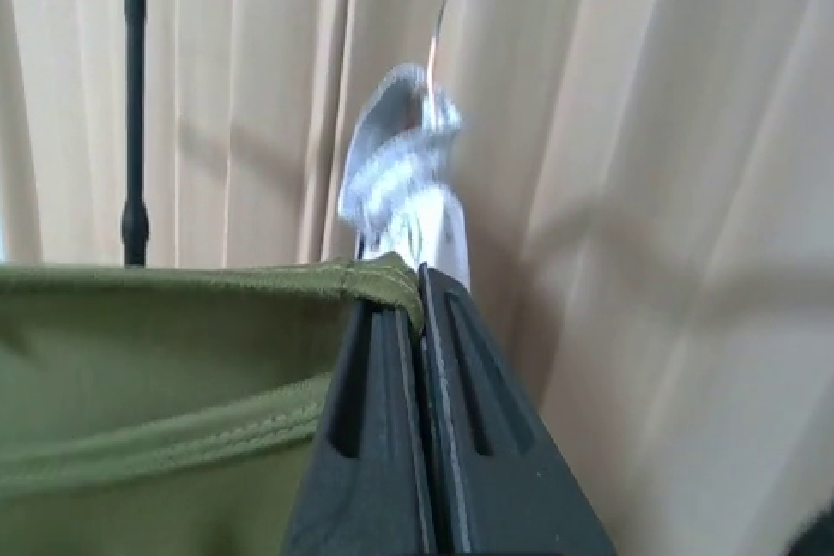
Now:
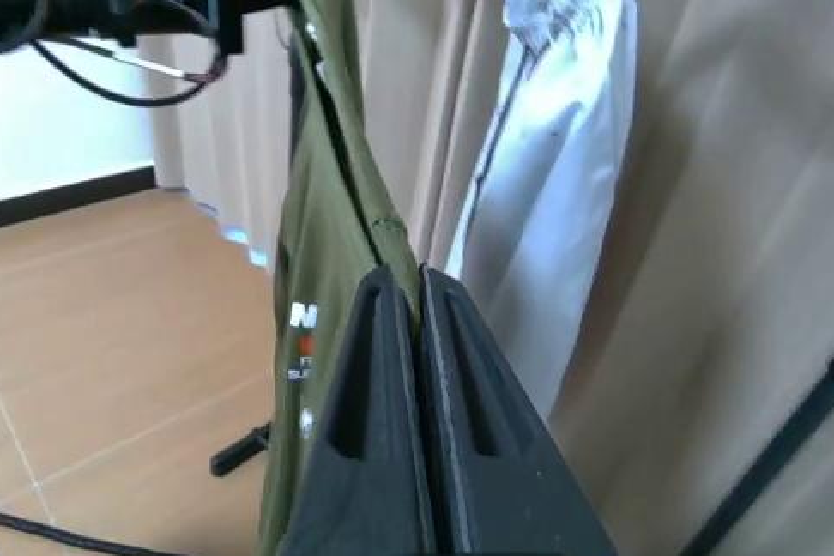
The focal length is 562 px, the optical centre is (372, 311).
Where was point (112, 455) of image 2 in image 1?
out of view
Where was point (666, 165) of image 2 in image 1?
[539, 344]
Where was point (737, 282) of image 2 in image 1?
[630, 465]
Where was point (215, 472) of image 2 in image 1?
out of view
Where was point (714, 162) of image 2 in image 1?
[586, 341]
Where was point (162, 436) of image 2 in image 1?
out of view
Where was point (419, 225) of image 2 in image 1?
hidden
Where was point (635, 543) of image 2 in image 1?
out of view
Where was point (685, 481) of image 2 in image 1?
out of view
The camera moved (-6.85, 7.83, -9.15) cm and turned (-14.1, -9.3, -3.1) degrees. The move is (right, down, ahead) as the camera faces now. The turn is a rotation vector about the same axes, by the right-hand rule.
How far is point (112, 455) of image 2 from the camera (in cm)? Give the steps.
Same point in image 1: out of view, so can't triangulate
Depth by eye ~ 117.4 cm
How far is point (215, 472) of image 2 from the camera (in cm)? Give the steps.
Same point in image 1: out of view, so can't triangulate
Depth by eye ~ 114.7 cm
